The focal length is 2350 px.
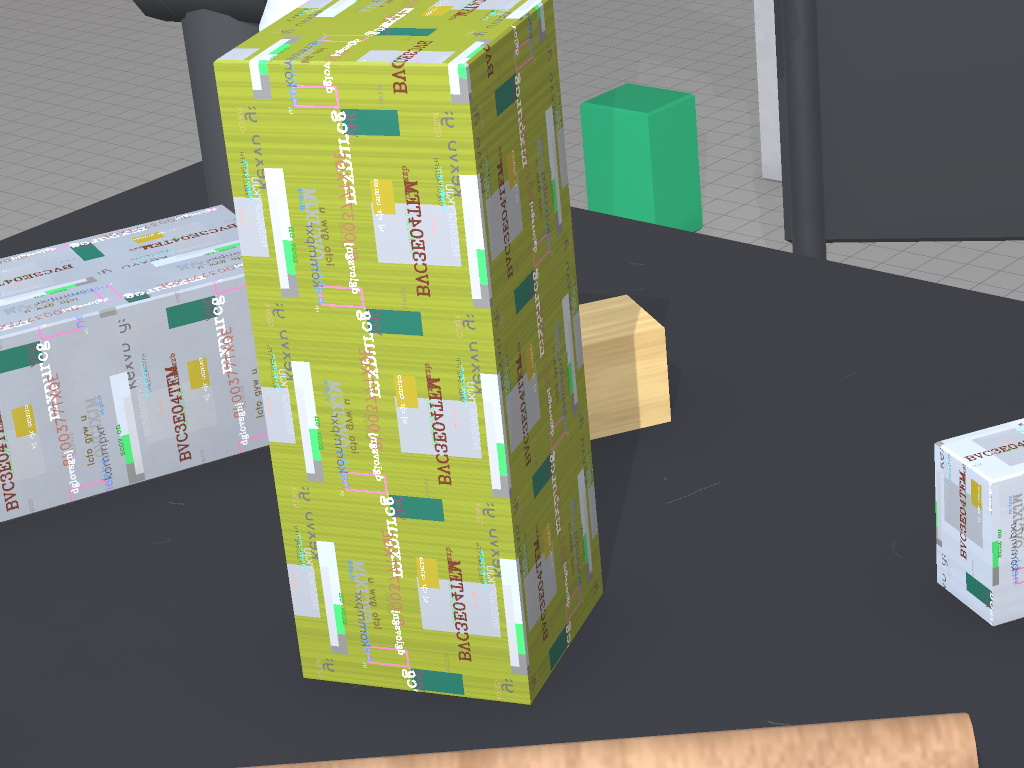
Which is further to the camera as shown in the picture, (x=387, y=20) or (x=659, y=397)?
(x=659, y=397)

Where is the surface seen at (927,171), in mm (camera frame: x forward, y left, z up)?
(1902, -337, 172)

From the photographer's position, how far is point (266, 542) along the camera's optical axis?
2.619 ft

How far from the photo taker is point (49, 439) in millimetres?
828

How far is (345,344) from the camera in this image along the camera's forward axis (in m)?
0.66

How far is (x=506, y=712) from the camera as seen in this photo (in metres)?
0.69

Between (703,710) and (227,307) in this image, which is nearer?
(703,710)

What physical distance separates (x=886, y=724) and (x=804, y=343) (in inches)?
12.38

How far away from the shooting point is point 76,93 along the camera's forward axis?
4641 millimetres

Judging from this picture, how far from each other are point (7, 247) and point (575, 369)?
47.2cm

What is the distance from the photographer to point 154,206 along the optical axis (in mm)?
1133

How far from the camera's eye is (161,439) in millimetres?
848

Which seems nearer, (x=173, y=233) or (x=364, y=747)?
(x=364, y=747)

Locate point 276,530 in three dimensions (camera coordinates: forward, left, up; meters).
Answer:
(0.806, 0.081, -0.050)

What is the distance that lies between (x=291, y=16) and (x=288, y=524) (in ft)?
0.48

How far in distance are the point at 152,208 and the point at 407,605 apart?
489 mm

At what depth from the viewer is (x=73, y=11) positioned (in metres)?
5.25

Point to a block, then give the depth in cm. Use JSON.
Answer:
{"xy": [623, 367], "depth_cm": 84.3}
